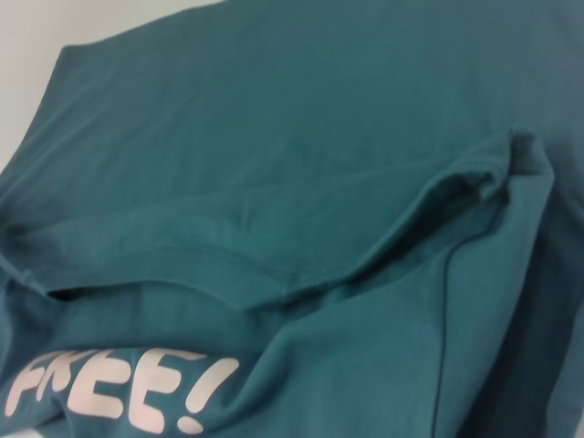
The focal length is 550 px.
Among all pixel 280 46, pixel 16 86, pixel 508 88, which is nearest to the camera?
pixel 508 88

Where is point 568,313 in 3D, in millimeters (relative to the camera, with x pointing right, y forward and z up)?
(119, 246, -41)

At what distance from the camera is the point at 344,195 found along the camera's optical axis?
1.101 ft

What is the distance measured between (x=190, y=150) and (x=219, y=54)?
0.107m

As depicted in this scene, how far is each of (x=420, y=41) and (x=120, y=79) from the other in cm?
30.5

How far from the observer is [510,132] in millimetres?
297

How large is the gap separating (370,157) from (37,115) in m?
0.399

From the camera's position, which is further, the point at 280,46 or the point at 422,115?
the point at 280,46

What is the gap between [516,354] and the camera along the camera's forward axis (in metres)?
0.247

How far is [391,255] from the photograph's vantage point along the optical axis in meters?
0.295

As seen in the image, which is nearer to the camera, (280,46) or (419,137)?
(419,137)

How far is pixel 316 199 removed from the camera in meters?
0.343

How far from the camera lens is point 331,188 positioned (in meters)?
0.343

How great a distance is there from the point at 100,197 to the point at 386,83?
0.245m

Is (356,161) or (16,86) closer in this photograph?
(356,161)

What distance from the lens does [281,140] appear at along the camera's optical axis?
15.32 inches

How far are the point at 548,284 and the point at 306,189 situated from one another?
0.504 feet

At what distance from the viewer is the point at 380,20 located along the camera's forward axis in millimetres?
411

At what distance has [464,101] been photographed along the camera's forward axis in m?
0.332

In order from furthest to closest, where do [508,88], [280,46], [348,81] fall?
[280,46], [348,81], [508,88]

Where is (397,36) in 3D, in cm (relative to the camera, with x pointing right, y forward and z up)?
(7.1, 39.3, 13.1)

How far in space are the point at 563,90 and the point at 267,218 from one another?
184 mm

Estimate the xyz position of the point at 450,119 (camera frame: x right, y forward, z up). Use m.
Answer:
(0.091, 0.330, 0.061)
